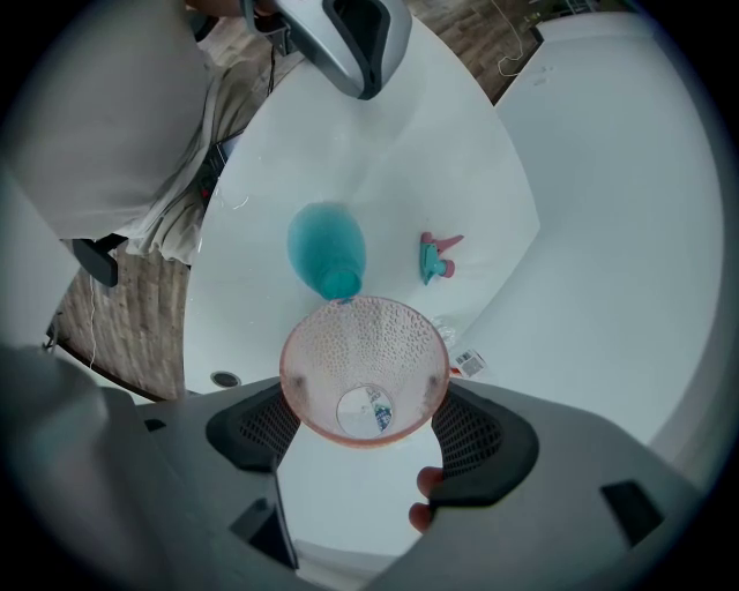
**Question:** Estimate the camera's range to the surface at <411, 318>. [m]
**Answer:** I'd estimate 0.090 m.

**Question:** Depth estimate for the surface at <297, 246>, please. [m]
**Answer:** It's about 0.134 m away.

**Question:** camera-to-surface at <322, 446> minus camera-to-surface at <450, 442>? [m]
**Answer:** Around 0.690 m, I think.

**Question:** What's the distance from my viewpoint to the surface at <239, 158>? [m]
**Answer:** The camera is 0.138 m from the surface at <239, 158>.

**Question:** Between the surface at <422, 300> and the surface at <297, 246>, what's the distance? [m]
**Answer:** Best guess: 0.267 m.

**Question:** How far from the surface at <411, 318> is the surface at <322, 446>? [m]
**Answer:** I get 1.092 m.

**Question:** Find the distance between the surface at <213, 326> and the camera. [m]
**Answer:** 0.224 m, roughly.

